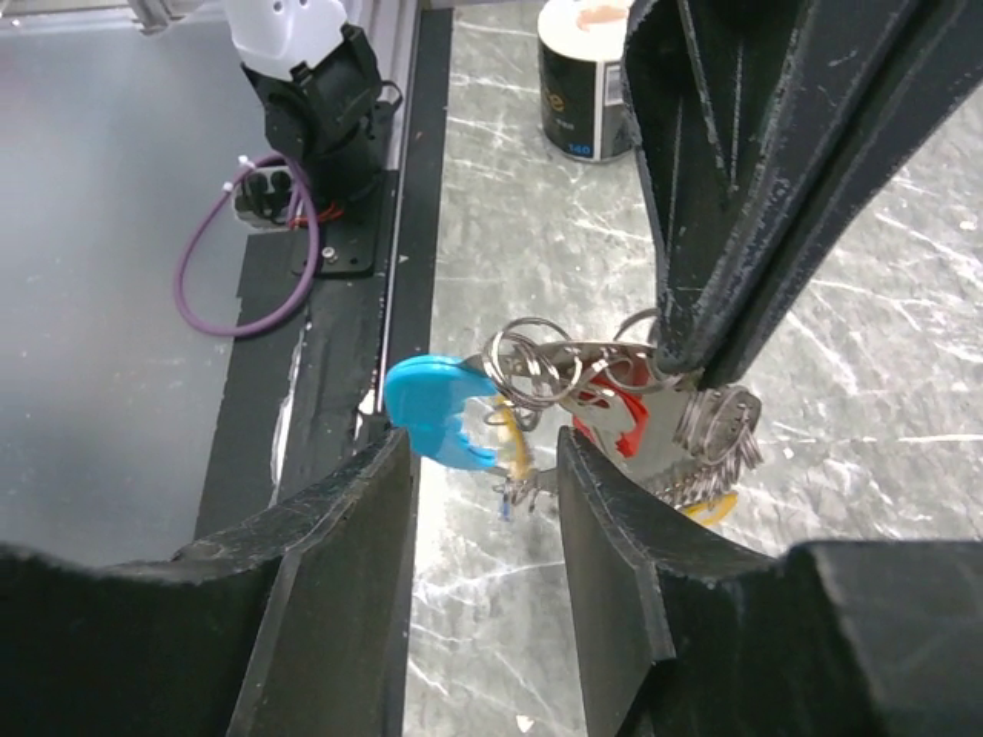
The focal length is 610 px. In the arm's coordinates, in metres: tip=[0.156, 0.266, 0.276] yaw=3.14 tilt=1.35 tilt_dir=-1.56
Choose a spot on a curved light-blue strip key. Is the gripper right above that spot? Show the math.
Curved light-blue strip key: pixel (427, 390)
Where the gripper would land: (526, 587)
Offset right in the picture ≈ -0.019 m
Offset up in the picture ≈ 0.025 m
Picture right, in the arm's axes = (cos(yaw), sin(yaw)) = (cos(3.14), sin(3.14)) = (-1.000, 0.002)
Picture up, in the arm's axes = (-sin(yaw), cos(yaw)) = (-0.002, -1.000)
Move = offset right * picture right + offset up * picture up = -0.019 * (-1.000, 0.002) + 0.025 * (-0.002, -1.000) = (0.019, -0.025) m
Goal = tip + move = (0.156, 0.266) + (0.019, -0.025) = (0.175, 0.241) m
Length of the move = sqrt(0.019^2 + (-0.025)^2) = 0.031 m
Lined up (within 0.02 m)? 0.031 >= 0.02, so no
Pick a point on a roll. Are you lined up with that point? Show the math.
Roll: pixel (581, 34)
Where the gripper would land: (526, 587)
Offset right in the picture ≈ 0.053 m
Offset up in the picture ≈ 0.390 m
Picture right, in the arm's axes = (cos(yaw), sin(yaw)) = (cos(3.14), sin(3.14)) = (-1.000, 0.002)
Picture up, in the arm's axes = (-sin(yaw), cos(yaw)) = (-0.002, -1.000)
Move = offset right * picture right + offset up * picture up = 0.053 * (-1.000, 0.002) + 0.390 * (-0.002, -1.000) = (-0.054, -0.390) m
Goal = tip + move = (0.156, 0.266) + (-0.054, -0.390) = (0.102, -0.124) m
Length of the move = sqrt((-0.054)^2 + (-0.390)^2) = 0.394 m
Lined up (within 0.02 m)? 0.394 >= 0.02, so no
